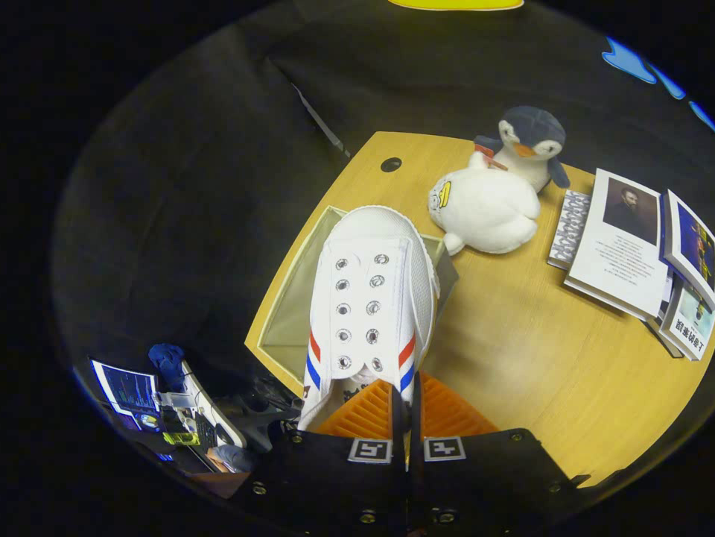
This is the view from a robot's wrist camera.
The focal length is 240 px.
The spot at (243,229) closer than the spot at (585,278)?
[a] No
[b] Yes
a
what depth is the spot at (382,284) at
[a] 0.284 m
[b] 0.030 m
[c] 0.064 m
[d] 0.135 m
d
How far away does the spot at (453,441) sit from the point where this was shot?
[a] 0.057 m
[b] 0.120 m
a
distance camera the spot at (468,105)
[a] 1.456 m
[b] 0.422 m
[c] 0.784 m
b
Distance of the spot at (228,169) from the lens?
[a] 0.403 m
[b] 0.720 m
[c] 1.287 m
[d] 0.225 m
b
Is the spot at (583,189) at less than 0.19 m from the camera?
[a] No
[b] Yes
a
